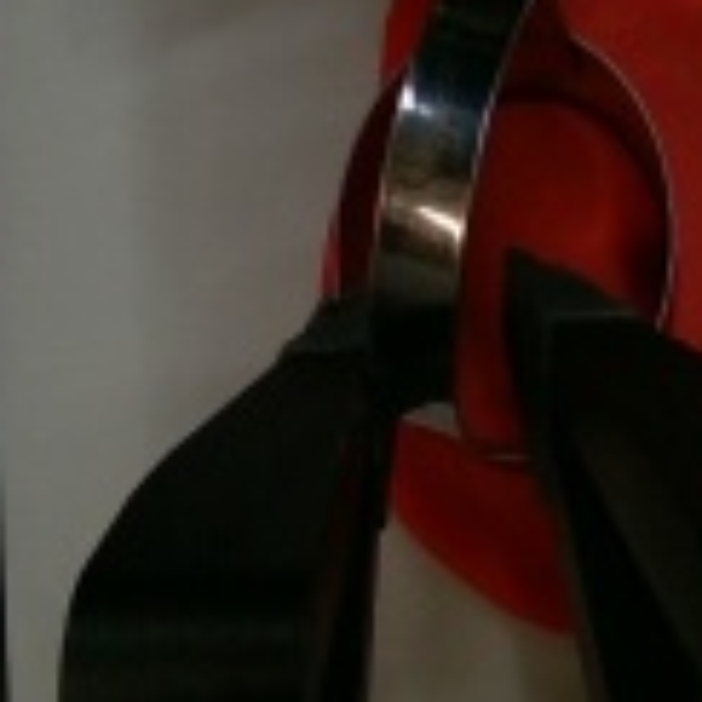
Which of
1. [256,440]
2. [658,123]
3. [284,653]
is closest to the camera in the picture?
[284,653]

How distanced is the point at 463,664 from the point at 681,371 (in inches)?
3.47

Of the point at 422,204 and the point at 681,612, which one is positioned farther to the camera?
the point at 422,204

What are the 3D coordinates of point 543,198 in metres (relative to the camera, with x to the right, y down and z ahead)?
(0.035, -0.021, 0.162)

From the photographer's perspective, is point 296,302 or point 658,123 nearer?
point 658,123

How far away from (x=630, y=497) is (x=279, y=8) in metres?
0.142

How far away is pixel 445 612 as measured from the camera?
17.8 centimetres

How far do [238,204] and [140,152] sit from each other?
2.9 centimetres

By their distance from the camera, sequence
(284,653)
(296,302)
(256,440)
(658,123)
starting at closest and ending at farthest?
(284,653)
(256,440)
(658,123)
(296,302)

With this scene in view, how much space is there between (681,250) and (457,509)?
0.176ft

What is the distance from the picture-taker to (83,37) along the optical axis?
0.226m

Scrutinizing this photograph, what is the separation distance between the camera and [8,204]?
0.230m

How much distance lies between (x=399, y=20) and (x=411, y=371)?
0.087 meters

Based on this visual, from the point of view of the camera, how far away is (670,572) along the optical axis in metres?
0.081

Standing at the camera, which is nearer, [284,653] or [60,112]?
[284,653]

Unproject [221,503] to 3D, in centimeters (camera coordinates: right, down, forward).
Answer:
(-1.2, 1.0, 8.5)

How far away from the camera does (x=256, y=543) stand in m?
0.080

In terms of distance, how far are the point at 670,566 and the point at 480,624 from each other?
98 millimetres

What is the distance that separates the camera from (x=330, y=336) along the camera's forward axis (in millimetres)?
117

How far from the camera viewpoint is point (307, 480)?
8.7cm

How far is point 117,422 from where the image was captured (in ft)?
0.690

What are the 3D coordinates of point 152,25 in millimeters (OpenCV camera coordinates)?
(-49, -60, 219)

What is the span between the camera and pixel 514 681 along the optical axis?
0.171 metres
